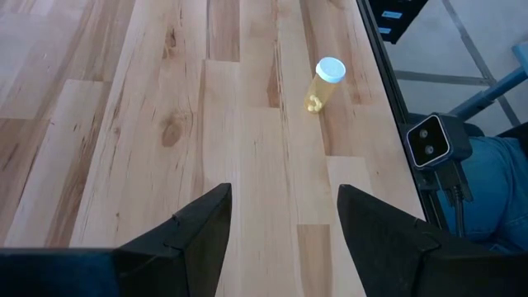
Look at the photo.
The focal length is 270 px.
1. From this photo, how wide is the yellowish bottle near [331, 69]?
2.4 centimetres.
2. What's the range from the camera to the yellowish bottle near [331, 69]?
25.0 centimetres.
